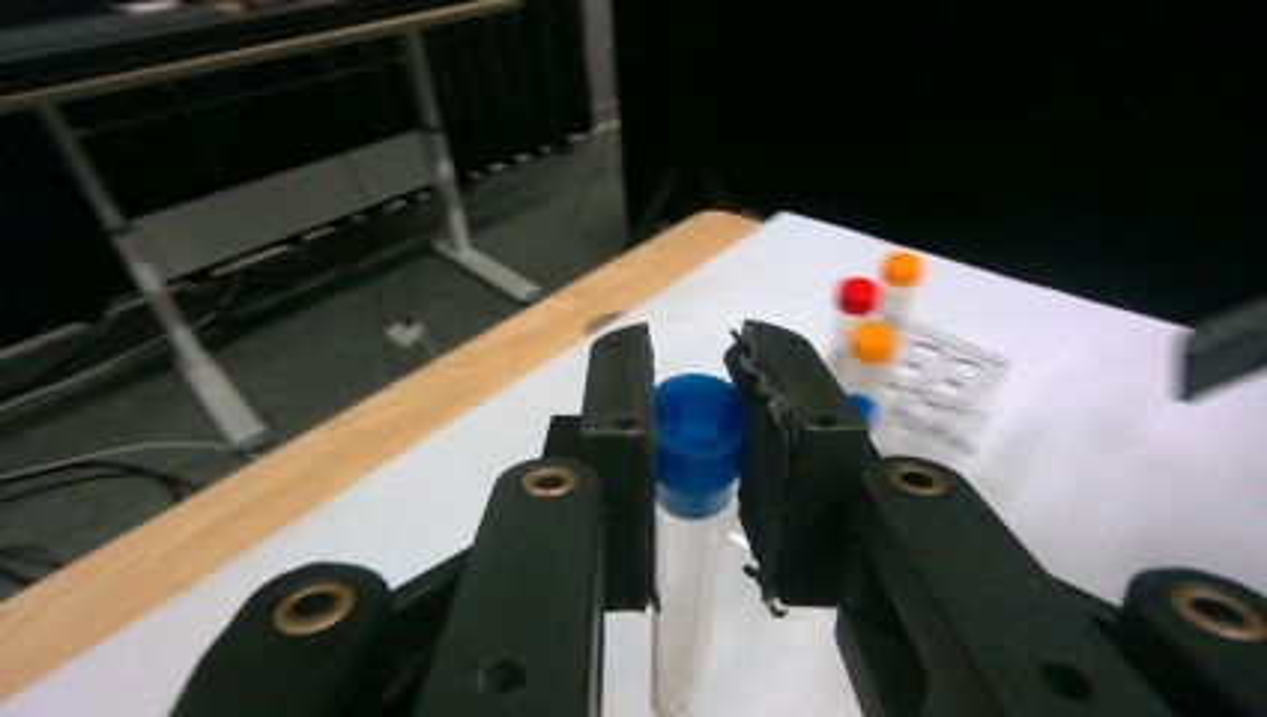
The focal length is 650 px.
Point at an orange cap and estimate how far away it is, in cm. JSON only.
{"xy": [874, 336], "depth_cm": 30.6}
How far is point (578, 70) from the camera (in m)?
2.54
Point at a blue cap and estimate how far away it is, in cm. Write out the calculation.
Pixel: (697, 398)
Endpoints: (699, 374), (699, 518)
Apparent span = 518 − 374 = 144 px
Real span ≈ 2.0 cm
Distance from the camera = focal length × real span ÷ apparent span = 650 × 2.0 ÷ 144 = 9.0 cm
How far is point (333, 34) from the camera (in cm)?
119.6
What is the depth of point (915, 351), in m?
0.38
